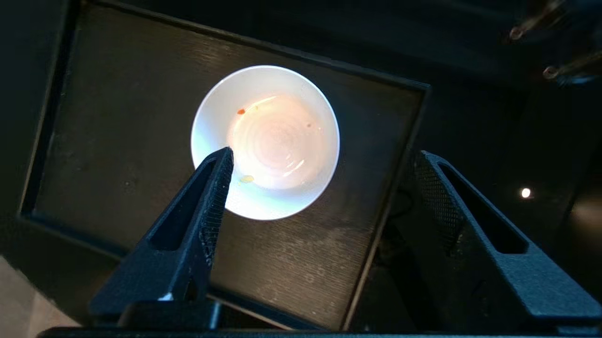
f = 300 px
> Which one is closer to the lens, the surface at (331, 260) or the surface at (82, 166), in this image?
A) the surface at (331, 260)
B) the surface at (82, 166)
A
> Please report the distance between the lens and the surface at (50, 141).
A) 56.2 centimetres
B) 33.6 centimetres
B
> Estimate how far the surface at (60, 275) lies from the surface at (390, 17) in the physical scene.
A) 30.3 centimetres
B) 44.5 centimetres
B
